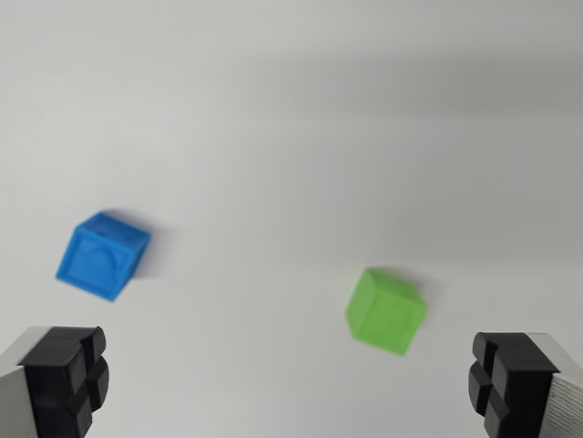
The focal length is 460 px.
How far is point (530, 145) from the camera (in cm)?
44.5
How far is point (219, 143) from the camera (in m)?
0.433
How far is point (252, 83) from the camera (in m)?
0.419
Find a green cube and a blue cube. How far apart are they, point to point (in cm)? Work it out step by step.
Green cube: pixel (386, 311), depth ~ 42.9 cm
Blue cube: pixel (101, 255), depth ~ 39.8 cm
Offset across the image ~ 25.7 cm
Depth offset = 42.9 - 39.8 = 3.1 cm
Straight-line distance = sqrt(offset across the image**2 + depth offset**2) = sqrt(25.7**2 + 3.1**2) = 25.9 cm
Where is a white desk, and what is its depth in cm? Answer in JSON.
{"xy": [301, 119], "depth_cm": 43.0}
